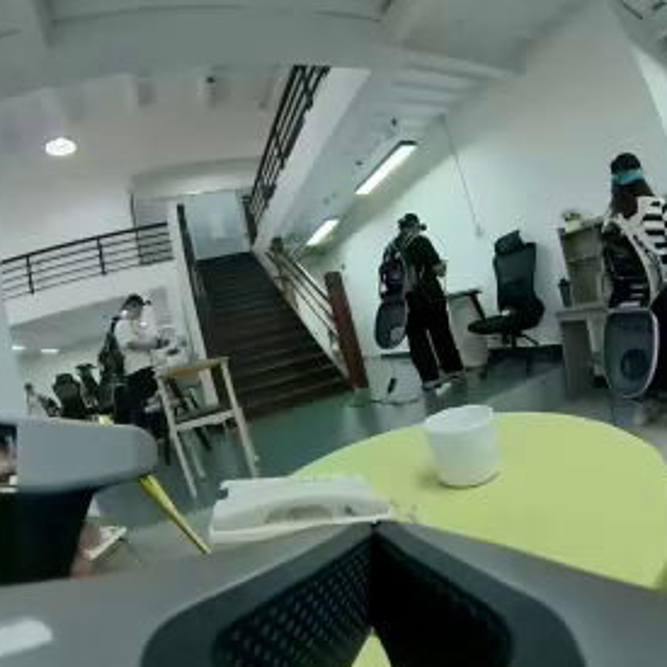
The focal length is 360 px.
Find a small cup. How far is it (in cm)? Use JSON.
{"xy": [462, 445], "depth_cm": 49.1}
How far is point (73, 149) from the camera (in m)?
5.927
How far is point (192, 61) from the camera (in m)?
1.744
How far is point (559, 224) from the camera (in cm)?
280.0
